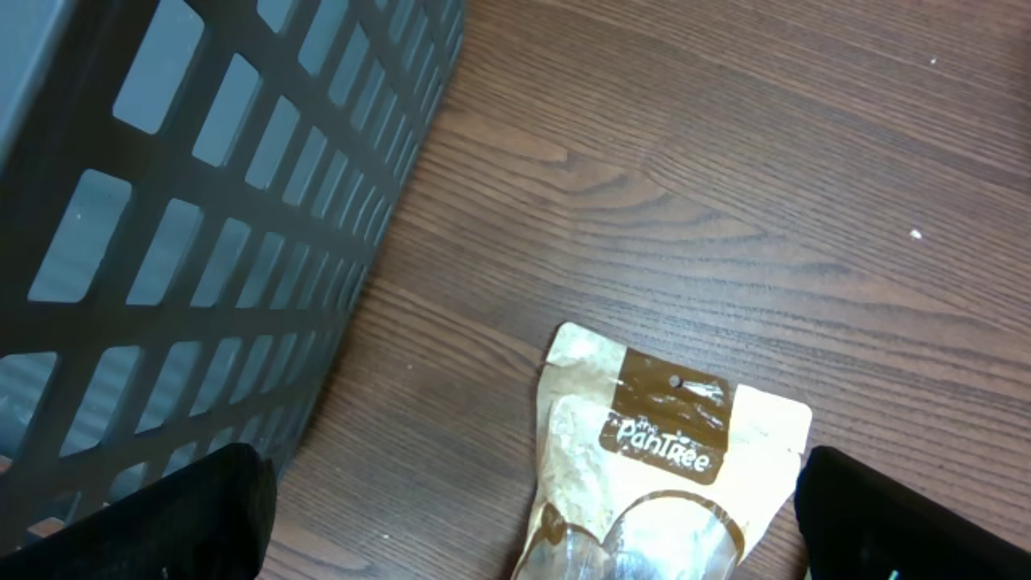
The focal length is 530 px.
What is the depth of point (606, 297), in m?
0.326
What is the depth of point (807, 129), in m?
0.328
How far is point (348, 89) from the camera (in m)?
0.190
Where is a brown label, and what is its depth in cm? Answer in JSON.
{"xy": [667, 424], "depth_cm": 30.2}
